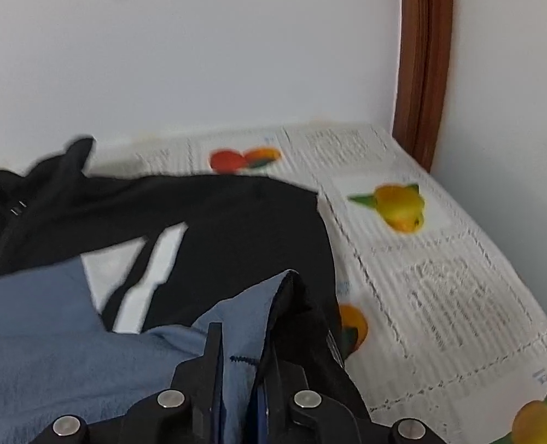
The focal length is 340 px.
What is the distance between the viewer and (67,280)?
20.8 centimetres

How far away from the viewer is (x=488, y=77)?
32.2cm

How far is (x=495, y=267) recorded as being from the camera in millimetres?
256

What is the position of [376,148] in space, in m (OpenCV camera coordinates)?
(0.130, -0.093, 0.407)

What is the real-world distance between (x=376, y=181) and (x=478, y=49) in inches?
9.01

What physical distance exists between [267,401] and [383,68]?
466mm

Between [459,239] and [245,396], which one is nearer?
[245,396]

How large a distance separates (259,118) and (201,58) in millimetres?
114

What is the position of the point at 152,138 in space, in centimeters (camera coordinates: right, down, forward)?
(-16.0, -11.4, 42.3)

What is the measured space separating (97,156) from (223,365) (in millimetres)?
398

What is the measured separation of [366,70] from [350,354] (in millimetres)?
381

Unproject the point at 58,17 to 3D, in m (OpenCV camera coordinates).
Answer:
(-0.251, -0.257, 0.293)

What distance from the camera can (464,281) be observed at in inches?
9.75

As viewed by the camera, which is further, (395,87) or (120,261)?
(395,87)

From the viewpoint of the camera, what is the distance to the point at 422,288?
24.3 cm

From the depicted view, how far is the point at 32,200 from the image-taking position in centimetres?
27.9

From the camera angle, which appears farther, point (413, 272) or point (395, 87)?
point (395, 87)

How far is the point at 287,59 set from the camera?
40.0 cm

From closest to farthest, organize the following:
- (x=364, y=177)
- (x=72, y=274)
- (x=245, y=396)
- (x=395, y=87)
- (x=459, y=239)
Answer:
1. (x=245, y=396)
2. (x=72, y=274)
3. (x=459, y=239)
4. (x=364, y=177)
5. (x=395, y=87)

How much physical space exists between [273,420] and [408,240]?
24.0cm

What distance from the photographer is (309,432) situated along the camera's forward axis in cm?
7.0

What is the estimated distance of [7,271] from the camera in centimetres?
21.3

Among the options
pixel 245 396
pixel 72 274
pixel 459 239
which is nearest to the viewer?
pixel 245 396
